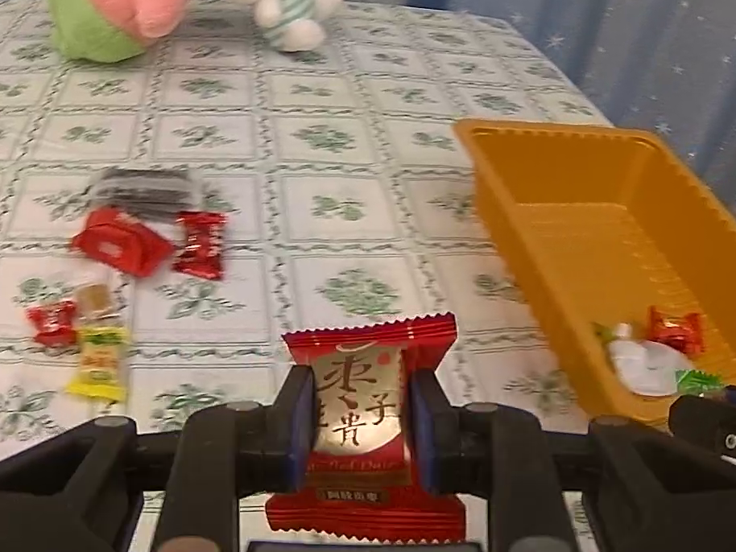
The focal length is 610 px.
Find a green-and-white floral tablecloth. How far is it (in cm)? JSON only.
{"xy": [302, 177], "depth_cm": 46.3}
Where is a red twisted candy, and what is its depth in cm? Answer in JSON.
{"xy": [201, 245], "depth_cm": 37.4}
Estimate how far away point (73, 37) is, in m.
0.511
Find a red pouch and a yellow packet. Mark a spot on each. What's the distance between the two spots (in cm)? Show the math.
Red pouch: at (117, 241), depth ≈ 35.6 cm
Yellow packet: at (98, 362), depth ≈ 29.6 cm
Difference in the image plane ≈ 6.5 cm
Depth difference = 35.6 − 29.6 = 6.0 cm
Distance = √(difference in the image plane² + depth difference²) = √(6.5² + 6.0²) = 8.8 cm
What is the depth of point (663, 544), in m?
0.057
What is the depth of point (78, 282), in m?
0.347
